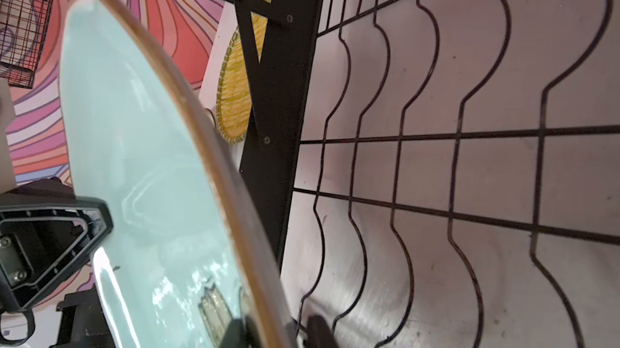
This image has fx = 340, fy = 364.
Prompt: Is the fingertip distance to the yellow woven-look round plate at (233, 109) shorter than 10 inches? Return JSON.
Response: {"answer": false}

